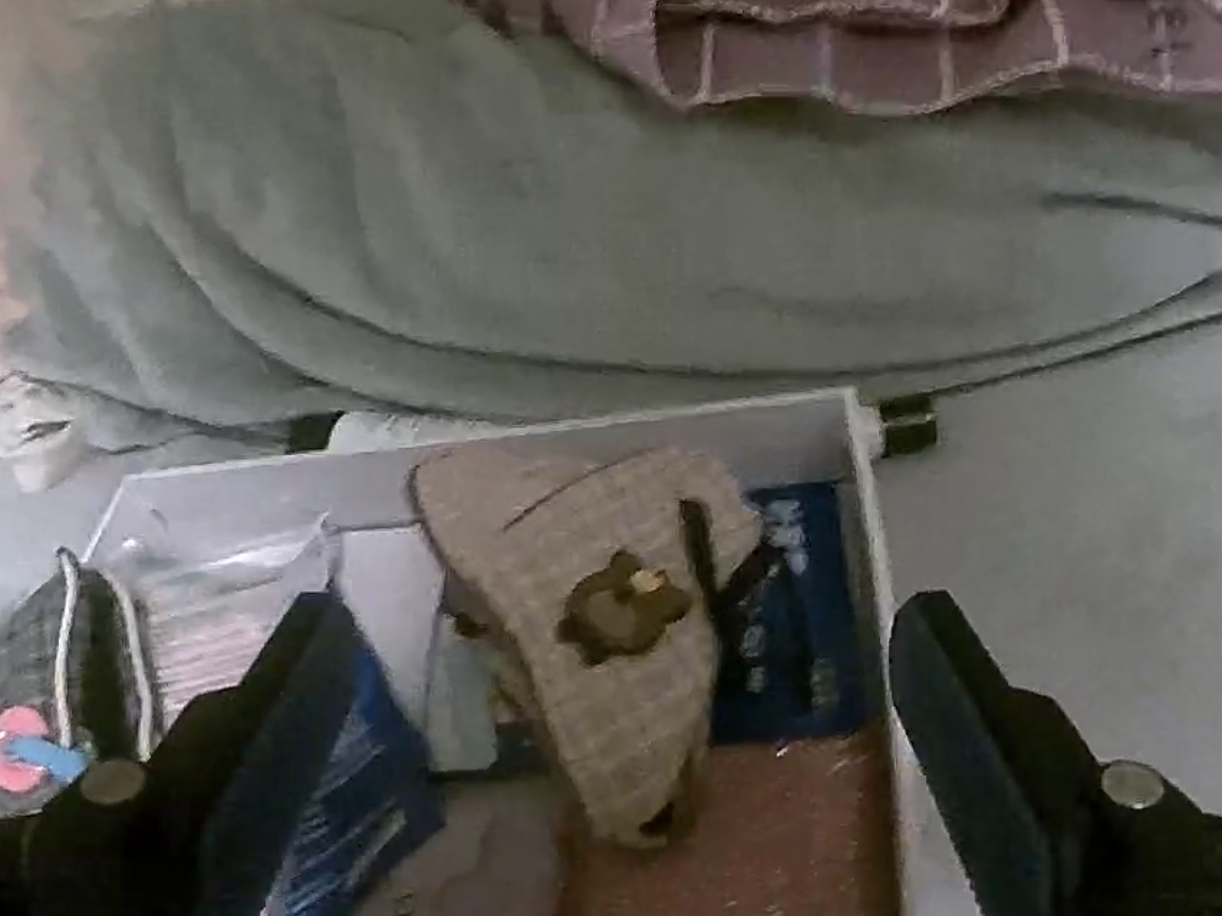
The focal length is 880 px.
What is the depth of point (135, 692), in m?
0.200
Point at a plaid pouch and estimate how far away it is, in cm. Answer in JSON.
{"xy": [65, 672], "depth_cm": 18.9}
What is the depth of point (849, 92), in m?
0.263
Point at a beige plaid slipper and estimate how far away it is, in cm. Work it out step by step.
Pixel: (575, 562)
Opposite edges: (520, 665), (761, 522)
Size in pixels = √((761 − 520)² + (665 − 522)²) = 280 px
Actual size ≈ 6.1 cm
Depth = focal length × actual size / size in pixels = 880 × 6.1 / 280 = 19.2 cm
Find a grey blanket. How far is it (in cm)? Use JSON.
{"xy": [343, 193], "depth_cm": 32.2}
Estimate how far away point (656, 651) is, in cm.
18.0
